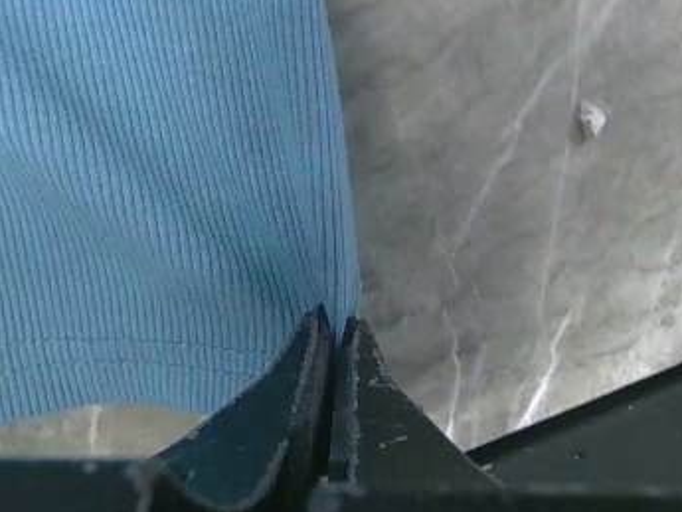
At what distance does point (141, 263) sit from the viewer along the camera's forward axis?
0.527 feet

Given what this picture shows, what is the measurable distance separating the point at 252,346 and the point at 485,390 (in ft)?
0.20

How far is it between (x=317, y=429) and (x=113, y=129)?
8.3 centimetres

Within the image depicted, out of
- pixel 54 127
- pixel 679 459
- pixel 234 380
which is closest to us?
pixel 54 127

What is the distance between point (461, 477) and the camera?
78mm

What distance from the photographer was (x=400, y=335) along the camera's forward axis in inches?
7.23

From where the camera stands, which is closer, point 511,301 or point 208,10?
point 208,10

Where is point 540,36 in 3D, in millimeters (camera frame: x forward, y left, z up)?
(170, -45, 49)

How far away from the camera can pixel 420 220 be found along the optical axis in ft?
0.58

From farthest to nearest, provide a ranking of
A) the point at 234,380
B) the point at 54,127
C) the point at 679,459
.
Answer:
1. the point at 679,459
2. the point at 234,380
3. the point at 54,127

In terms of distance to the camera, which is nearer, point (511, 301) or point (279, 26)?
point (279, 26)

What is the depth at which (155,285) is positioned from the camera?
16.3 centimetres

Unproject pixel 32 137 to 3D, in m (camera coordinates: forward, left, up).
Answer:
(0.148, 0.058, 0.022)

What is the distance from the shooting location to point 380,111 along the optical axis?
0.17 meters

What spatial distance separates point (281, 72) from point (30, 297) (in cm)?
6.8

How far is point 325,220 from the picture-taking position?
0.16 metres

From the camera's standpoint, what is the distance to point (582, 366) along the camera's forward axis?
0.20 meters

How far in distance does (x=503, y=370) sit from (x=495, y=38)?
81 millimetres

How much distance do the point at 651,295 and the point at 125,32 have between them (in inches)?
5.56

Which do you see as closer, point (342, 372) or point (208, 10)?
point (342, 372)

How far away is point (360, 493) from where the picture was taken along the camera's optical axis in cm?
3.4

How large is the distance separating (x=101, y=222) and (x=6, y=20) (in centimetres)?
4.1

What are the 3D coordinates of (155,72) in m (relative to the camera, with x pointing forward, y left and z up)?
(0.150, 0.036, 0.036)
